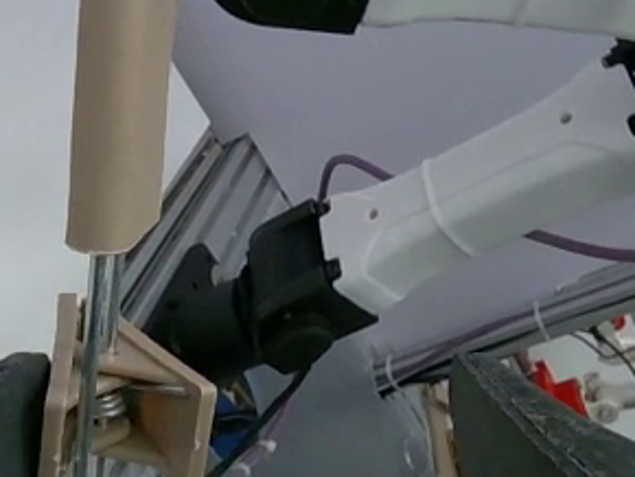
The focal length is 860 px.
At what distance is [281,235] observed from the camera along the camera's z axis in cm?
54.3

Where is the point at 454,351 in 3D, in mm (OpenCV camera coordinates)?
(142, 117, 894)

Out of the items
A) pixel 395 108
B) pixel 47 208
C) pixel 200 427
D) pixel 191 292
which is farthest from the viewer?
pixel 395 108

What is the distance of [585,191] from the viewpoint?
18.36 inches

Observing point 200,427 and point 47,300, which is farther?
point 47,300

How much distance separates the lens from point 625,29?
384 mm

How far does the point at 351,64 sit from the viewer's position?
798 millimetres

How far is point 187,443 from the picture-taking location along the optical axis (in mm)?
146

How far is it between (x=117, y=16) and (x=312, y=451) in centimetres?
63.9

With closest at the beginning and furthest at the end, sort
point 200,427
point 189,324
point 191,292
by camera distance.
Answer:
point 200,427, point 189,324, point 191,292

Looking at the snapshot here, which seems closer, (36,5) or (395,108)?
(36,5)

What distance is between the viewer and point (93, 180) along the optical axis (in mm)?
123

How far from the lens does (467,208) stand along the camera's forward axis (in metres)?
0.484

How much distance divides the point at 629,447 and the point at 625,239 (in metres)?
0.762

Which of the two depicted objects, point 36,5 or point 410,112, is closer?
point 36,5

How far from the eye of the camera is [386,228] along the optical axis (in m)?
0.504

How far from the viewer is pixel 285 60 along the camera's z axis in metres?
0.803

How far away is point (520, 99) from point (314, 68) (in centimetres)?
19.1

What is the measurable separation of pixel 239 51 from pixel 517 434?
72.9cm

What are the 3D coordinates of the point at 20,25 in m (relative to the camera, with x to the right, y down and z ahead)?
(-0.203, -0.146, 0.582)

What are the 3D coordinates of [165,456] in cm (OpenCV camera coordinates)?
(-2.7, 3.8, 14.8)

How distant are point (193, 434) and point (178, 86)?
64.9 cm

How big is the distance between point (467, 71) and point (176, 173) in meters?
0.284
